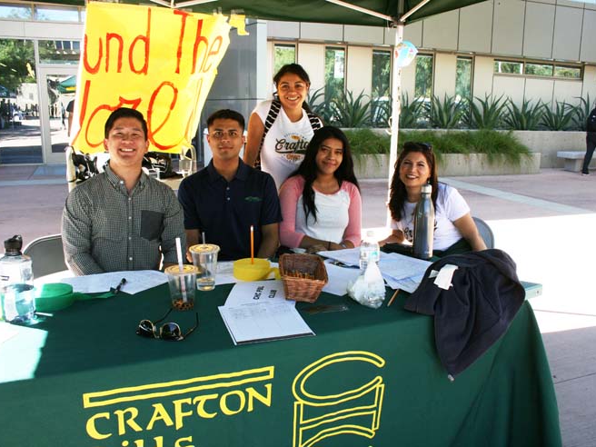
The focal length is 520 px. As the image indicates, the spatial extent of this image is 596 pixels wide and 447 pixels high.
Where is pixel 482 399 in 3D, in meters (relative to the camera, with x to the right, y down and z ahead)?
(0.76, 0.72, 2.14)

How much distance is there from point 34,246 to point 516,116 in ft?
43.9

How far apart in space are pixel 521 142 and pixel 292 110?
445 inches

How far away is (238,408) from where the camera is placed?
1.69 m

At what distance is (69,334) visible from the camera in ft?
5.72

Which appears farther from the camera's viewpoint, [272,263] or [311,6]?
[311,6]

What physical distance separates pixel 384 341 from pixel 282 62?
39.1 feet

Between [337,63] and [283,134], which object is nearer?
[283,134]

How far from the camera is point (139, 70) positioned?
350cm

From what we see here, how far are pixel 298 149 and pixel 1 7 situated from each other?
11.1 m

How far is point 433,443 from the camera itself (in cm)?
204

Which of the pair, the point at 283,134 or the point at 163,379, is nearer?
the point at 163,379

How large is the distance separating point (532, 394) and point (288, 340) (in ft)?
3.68

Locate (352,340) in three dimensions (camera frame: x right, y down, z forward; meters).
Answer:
(0.19, 0.41, 1.82)

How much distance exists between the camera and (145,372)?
1558 millimetres

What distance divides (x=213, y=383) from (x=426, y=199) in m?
1.45

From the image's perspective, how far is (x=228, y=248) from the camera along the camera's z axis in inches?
127

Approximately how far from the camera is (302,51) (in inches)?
509

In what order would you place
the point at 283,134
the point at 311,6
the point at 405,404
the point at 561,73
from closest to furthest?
the point at 405,404 < the point at 283,134 < the point at 311,6 < the point at 561,73

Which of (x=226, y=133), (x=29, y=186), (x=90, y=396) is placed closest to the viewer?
(x=90, y=396)

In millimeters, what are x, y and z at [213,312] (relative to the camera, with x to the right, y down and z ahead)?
(-314, 331, 1946)

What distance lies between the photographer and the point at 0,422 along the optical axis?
1.44 metres

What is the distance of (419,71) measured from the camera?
14103 mm
